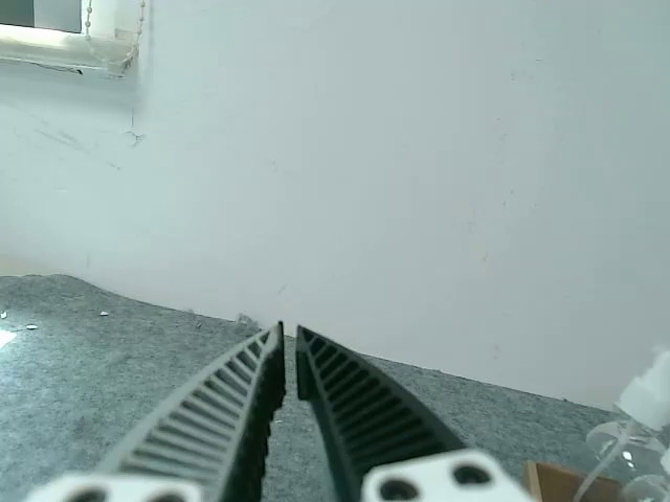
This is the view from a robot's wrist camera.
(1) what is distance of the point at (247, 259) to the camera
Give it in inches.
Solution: Approximately 20.0 inches.
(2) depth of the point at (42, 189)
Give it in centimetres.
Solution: Approximately 54.2 centimetres.
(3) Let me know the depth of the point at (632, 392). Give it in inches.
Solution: Approximately 9.4 inches.
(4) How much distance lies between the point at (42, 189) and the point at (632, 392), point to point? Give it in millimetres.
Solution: Approximately 589 millimetres.
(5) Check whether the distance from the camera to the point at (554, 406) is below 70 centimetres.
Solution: Yes.
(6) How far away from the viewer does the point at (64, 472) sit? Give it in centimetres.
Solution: Approximately 29.7 centimetres.
